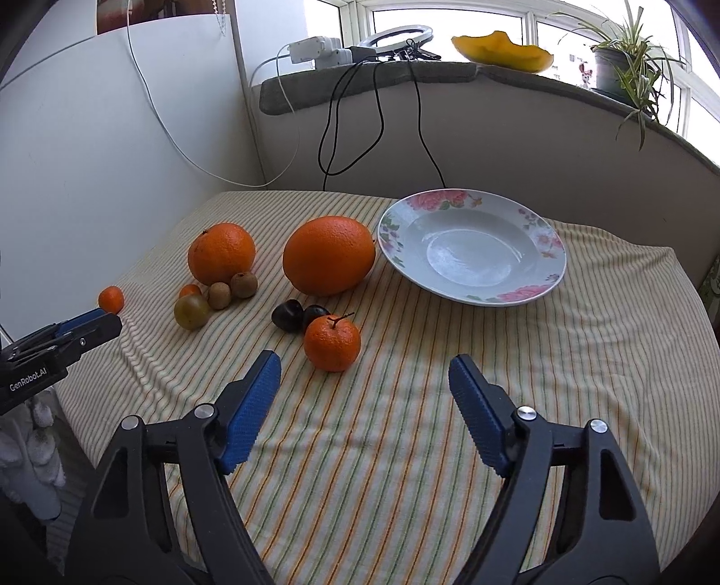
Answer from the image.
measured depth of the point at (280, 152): 528 millimeters
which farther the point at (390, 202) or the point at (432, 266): the point at (390, 202)
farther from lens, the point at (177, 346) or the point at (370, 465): the point at (177, 346)
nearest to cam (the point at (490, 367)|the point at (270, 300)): the point at (490, 367)
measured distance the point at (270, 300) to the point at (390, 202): 202 millimeters
